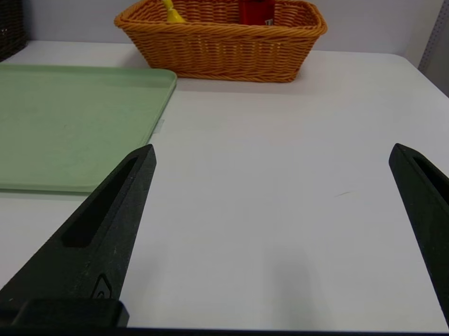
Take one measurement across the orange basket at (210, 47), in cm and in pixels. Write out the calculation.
Actual size: about 25.6 cm
Opposite edges: (127, 34), (315, 42)
Size in pixels = sqrt((315 - 127)^2 + (42 - 34)^2) = 188 px
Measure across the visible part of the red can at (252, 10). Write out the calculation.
Actual size: about 5.4 cm
Opposite edges: (239, 10), (274, 10)
Size in pixels = 274 - 239 = 35 px
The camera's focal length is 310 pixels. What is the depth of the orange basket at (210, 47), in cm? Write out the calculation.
Depth = focal length * actual size / size in pixels = 310 * 25.6 / 188 = 42.2 cm
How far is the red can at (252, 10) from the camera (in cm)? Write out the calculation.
Depth = focal length * actual size / size in pixels = 310 * 5.4 / 35 = 47.8 cm
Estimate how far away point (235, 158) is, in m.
0.319
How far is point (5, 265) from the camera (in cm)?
21.6
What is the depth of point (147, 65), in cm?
52.1
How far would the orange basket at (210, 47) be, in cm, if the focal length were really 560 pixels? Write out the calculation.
Depth = focal length * actual size / size in pixels = 560 * 25.6 / 188 = 76.3 cm
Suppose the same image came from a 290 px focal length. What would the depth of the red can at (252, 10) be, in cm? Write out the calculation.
Depth = focal length * actual size / size in pixels = 290 * 5.4 / 35 = 44.7 cm
